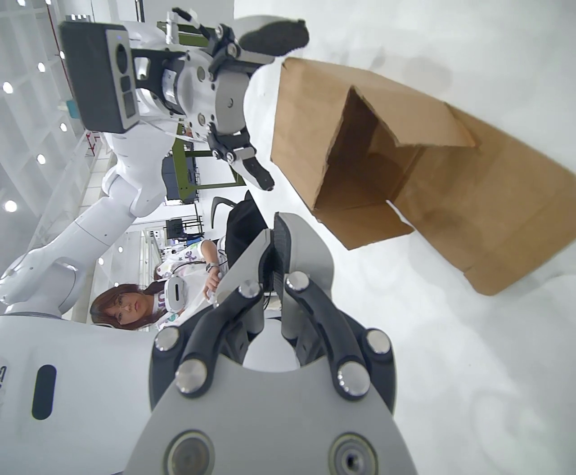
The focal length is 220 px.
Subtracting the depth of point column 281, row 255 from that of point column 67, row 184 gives 468.2 centimetres.
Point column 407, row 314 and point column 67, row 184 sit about 706.6 centimetres from each other.
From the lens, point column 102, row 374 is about 30.4 centimetres away.
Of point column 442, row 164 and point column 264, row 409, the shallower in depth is point column 264, row 409.
